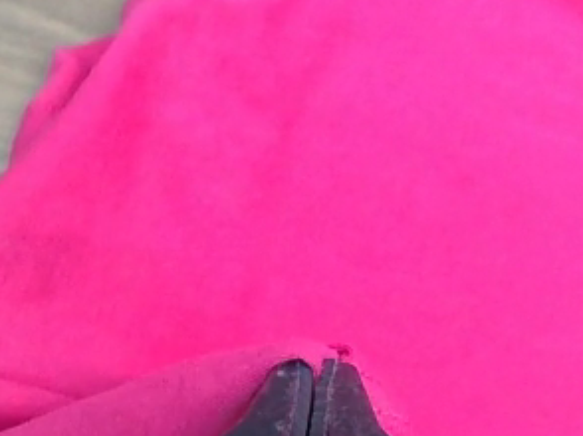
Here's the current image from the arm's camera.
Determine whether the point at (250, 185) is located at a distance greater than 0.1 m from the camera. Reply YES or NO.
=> YES.
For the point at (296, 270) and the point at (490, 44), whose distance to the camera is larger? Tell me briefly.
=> The point at (490, 44).
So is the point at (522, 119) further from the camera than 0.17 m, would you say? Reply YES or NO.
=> YES.
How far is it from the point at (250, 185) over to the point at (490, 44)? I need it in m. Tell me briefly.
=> Close to 0.113 m.
